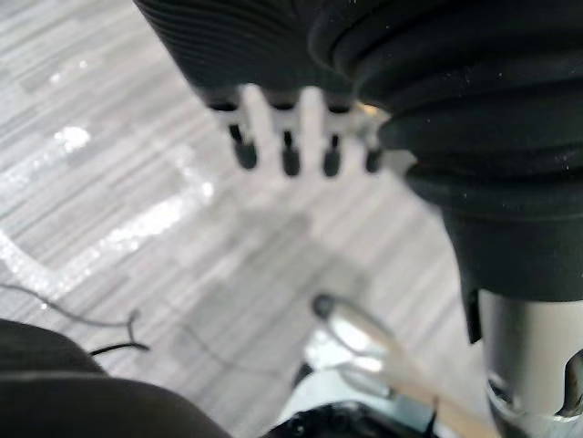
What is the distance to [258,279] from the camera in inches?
21.76

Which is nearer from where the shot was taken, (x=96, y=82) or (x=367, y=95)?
(x=367, y=95)

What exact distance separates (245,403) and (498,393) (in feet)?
1.602

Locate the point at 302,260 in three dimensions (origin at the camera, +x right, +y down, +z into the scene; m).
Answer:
(0.005, 0.068, 0.573)

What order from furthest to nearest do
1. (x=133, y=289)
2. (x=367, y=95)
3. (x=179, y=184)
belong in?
(x=179, y=184) → (x=133, y=289) → (x=367, y=95)

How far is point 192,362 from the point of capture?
501 millimetres

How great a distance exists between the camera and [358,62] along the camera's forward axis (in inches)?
2.61

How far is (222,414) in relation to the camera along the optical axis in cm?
48.4

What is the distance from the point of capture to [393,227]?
0.613 metres

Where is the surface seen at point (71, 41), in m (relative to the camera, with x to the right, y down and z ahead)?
(-0.574, -0.465, 0.679)

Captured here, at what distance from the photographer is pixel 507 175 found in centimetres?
6.1

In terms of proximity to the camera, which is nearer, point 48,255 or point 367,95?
point 367,95

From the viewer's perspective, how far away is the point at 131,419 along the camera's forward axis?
0.109 meters

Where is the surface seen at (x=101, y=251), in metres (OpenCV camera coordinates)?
(-0.390, 0.046, 0.538)

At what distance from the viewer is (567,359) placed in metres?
0.081

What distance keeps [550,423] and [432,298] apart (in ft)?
1.646

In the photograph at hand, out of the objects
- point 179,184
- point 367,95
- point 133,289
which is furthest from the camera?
point 179,184

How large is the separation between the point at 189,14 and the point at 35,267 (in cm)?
66.1

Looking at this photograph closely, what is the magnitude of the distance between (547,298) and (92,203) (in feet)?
2.289

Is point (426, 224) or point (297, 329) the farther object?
point (426, 224)

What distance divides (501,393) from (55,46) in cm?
102.6

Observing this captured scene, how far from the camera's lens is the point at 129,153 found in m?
0.602

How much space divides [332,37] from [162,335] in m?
0.569
